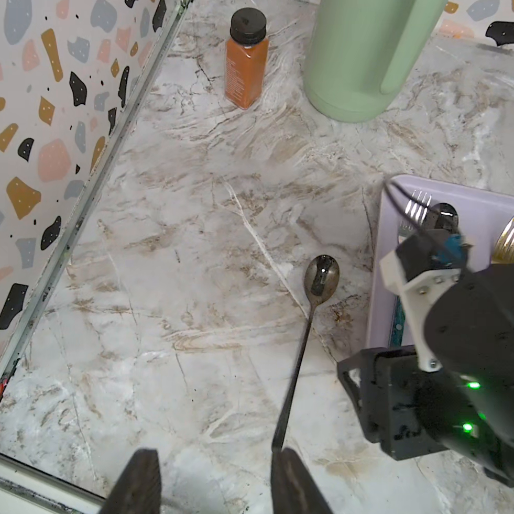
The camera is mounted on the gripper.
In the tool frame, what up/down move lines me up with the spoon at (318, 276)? Down by 10.3 centimetres
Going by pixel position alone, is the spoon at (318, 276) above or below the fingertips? Above
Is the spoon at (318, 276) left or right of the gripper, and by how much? Right by 11.1 centimetres
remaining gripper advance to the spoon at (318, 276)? 28.6 centimetres
